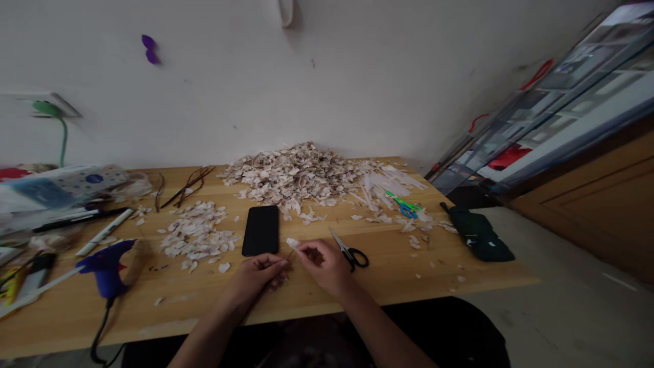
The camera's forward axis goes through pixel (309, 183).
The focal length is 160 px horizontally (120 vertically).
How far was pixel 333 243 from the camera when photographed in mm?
384

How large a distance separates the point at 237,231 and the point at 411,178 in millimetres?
609

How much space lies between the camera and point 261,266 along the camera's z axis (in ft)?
1.031

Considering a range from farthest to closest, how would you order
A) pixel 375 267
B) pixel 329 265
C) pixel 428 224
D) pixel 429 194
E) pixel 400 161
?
pixel 400 161 → pixel 429 194 → pixel 428 224 → pixel 375 267 → pixel 329 265

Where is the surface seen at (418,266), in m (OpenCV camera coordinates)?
(0.234, 0.236, 0.348)

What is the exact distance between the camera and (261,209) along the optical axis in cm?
45.0

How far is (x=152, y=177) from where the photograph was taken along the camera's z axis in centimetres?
58.0

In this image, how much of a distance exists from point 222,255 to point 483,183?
2165 millimetres

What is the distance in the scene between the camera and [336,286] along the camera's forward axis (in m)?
0.269

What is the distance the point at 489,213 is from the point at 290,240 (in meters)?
1.765

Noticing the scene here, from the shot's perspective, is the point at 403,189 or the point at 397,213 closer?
the point at 397,213

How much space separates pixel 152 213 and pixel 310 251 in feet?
1.518

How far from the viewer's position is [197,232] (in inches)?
16.03

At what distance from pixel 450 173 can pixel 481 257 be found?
1.641 meters

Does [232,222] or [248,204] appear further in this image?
[248,204]

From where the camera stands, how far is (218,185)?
54.9 cm

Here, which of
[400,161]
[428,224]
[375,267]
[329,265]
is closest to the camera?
[329,265]

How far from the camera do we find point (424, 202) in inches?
19.63

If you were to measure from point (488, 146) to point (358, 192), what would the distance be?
6.509ft

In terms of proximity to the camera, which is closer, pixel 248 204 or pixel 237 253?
pixel 237 253

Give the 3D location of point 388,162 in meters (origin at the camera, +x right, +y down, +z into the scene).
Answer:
(0.323, -0.117, 0.669)

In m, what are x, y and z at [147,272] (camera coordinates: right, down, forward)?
(-0.336, 0.243, 0.336)

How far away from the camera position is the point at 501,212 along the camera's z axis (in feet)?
4.219
